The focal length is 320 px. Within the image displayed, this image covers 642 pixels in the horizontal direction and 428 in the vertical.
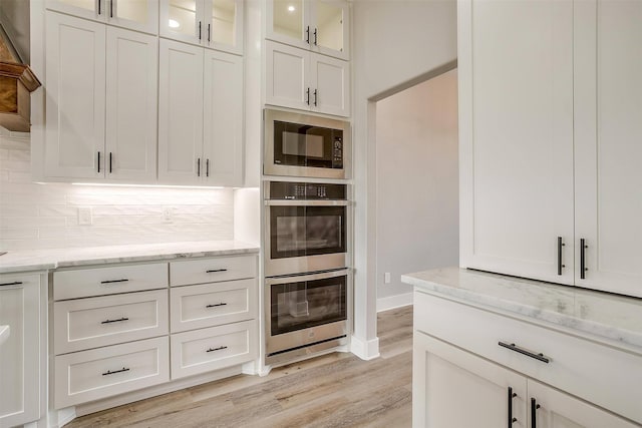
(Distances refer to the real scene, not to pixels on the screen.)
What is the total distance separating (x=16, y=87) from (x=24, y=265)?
96cm

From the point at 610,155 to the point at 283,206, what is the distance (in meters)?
1.89

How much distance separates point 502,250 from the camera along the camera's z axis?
1.35 metres

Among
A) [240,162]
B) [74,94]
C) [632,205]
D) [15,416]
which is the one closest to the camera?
[632,205]

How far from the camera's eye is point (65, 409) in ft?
6.22

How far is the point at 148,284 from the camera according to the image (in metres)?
2.08

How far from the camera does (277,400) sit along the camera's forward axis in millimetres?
2109

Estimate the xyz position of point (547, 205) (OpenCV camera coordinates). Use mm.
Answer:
(840, -30, 1207)

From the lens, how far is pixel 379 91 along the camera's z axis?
8.18 feet

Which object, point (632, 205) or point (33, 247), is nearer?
point (632, 205)

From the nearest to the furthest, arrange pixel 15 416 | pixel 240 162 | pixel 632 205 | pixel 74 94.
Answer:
pixel 632 205
pixel 15 416
pixel 74 94
pixel 240 162

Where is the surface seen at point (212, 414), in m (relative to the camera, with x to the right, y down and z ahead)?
(-0.66, 1.22, 1.97)

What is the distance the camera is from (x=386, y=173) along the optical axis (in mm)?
3918

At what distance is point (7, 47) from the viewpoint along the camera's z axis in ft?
6.07

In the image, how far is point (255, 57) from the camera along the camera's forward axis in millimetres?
2463

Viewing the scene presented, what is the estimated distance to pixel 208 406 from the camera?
205 cm

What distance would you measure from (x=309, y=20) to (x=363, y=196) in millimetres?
1472

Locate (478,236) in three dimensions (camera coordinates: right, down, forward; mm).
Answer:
(697, 97, 1435)

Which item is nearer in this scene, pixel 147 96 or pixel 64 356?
pixel 64 356

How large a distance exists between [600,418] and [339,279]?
196 centimetres

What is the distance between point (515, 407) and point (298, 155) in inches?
78.9

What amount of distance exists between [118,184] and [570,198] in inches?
101

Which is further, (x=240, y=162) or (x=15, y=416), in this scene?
(x=240, y=162)
